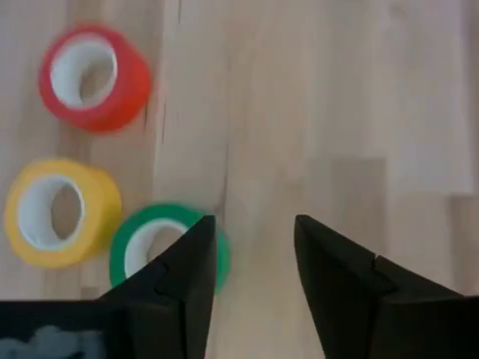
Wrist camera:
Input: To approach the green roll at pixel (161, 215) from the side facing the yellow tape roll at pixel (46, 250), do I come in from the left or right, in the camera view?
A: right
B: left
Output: B
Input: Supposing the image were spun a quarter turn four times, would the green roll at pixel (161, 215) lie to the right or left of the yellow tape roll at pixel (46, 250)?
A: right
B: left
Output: A
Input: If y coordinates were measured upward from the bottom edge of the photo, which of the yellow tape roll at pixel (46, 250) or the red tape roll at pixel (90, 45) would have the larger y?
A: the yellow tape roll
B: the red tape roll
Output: B
